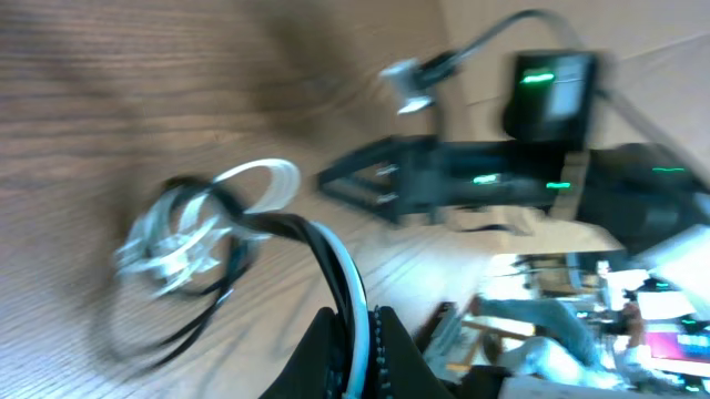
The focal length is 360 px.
Point x=298, y=212 appears at a camera distance of 43 cm.
Comparing point x=148, y=207 and point x=393, y=258, the more distant object is point x=393, y=258.
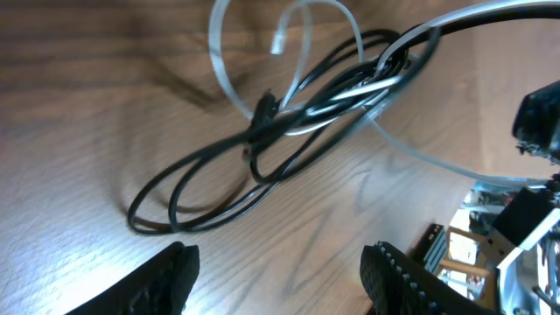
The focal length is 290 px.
Point x=156, y=220 appears at a camera distance of 20 cm.
Comparing point x=271, y=21 and point x=396, y=268, the more distant object is point x=271, y=21.
